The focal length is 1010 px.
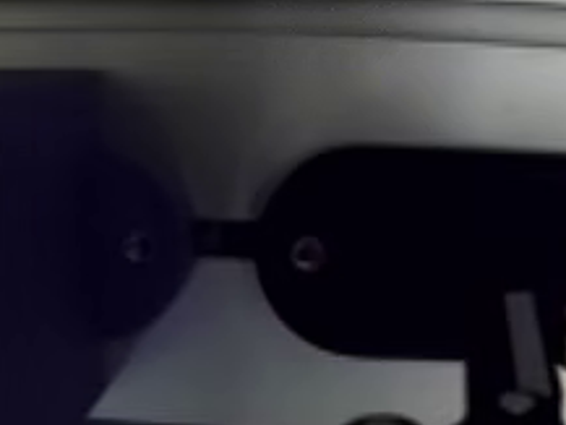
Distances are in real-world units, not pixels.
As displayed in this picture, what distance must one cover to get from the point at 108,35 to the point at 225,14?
27 mm

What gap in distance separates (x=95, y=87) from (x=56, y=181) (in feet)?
0.108

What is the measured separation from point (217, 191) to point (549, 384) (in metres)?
0.102

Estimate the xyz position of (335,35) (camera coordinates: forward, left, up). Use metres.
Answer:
(0.215, -0.011, 0.038)

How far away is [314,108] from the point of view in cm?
21.6

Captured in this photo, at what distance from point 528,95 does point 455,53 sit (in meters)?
0.018

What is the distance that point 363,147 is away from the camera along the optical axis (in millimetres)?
213

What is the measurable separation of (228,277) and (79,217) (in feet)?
0.125

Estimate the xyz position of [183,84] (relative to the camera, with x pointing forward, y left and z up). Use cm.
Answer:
(21.9, 2.2, 2.8)

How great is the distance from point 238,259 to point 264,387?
0.030m

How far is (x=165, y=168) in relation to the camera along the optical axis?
0.725 feet

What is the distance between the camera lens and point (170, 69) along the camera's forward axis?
0.717ft

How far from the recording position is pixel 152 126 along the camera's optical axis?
0.726ft

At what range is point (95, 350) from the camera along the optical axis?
0.217 metres

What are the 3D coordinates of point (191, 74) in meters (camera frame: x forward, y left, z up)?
(0.218, 0.020, 0.030)

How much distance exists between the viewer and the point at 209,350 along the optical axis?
230 mm

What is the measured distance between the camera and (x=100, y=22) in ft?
0.727

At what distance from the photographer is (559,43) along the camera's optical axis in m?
0.212
